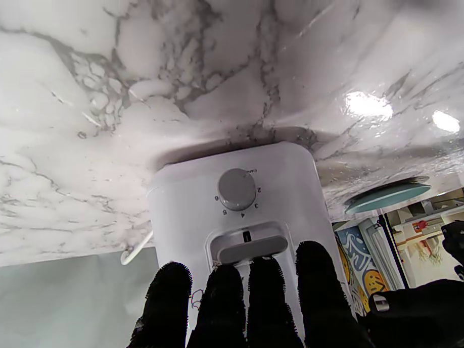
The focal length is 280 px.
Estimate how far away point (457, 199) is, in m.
2.325
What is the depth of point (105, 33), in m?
0.107
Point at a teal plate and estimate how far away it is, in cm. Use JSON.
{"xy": [393, 195], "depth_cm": 57.6}
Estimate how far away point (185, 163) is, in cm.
20.4
